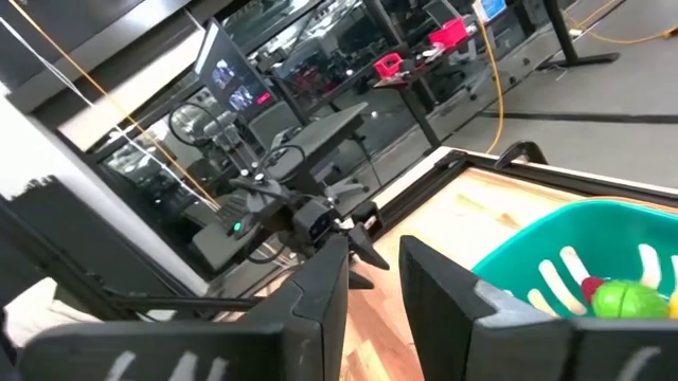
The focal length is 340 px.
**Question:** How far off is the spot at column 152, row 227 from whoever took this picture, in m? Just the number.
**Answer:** 3.276

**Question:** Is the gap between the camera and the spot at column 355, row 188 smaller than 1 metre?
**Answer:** no

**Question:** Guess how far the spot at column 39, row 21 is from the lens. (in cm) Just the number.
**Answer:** 267.5

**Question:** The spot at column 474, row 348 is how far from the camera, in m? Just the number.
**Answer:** 0.058

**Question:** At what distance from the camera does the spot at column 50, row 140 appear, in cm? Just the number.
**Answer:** 289.0

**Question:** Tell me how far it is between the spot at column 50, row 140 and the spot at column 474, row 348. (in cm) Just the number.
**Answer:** 382.5

